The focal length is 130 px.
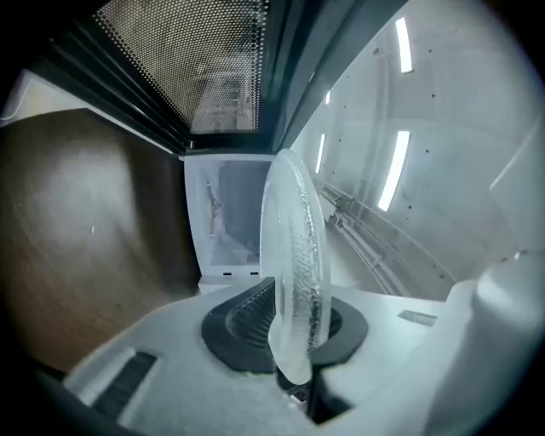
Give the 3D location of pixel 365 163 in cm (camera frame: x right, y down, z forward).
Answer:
(208.0, -121.2, 247.2)

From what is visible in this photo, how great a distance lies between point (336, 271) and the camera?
7.348ft

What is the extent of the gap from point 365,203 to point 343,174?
1.212m

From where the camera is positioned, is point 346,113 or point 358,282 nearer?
point 358,282

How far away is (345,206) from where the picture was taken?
306.2cm

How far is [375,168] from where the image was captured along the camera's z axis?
2.311 m

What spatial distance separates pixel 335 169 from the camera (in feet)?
12.277

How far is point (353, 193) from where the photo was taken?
293.4 cm

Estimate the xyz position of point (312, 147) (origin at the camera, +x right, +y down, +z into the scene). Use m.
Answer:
(1.456, -2.712, 4.595)

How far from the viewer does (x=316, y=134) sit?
4.254 meters

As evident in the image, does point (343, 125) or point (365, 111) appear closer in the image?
point (365, 111)

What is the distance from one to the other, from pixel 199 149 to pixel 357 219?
3.406 meters

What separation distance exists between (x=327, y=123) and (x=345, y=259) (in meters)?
4.388

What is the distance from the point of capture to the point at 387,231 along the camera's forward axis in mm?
2077

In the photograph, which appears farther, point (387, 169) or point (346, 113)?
point (346, 113)

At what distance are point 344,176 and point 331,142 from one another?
131.0 centimetres

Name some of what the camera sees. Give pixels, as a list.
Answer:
- plate (293, 264)

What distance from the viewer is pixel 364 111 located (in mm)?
2347
